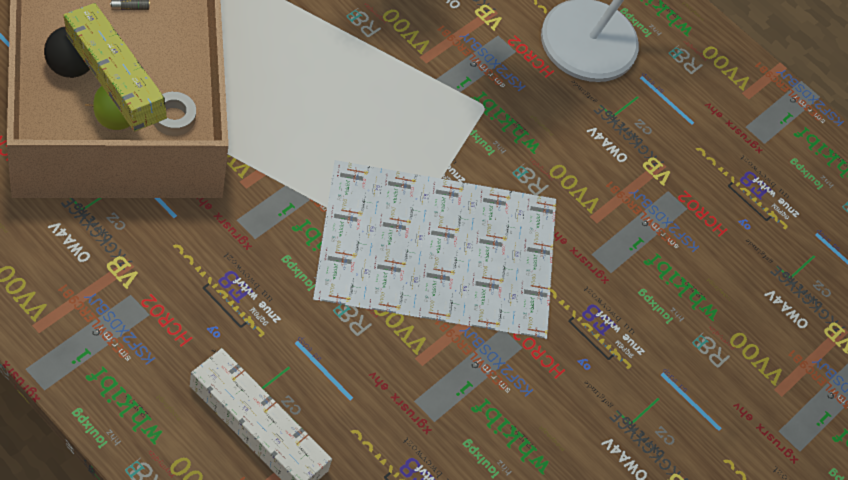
(1) what is distance of the ball located at column 63, row 55 to the camera
I need it in cm.
Solution: 207 centimetres.
(2) Is point column 574, row 144 set back farther from the camera than the box located at column 258, row 419? Write 1 for yes and 0 for no.
Solution: 1
(3) Give the 3D distance separating the ball located at column 63, row 55 and the box located at column 258, row 419. I need it in cm.
Solution: 55 centimetres.
(4) distance camera point column 600, row 141
I need it in cm.
Solution: 222 centimetres.
(5) How long would a straight line from point column 600, row 141 to point column 170, row 154 be, in cm?
Solution: 60 centimetres.
(6) From this vantage point, how far off is point column 147, row 165, in cm?
Solution: 199 centimetres.
(7) What's the straight distance from point column 730, row 432 over to point column 574, row 144, in cm?
Solution: 45 centimetres.
(8) Distance of point column 64, row 30 from the lens, in cm?
Solution: 208 centimetres.
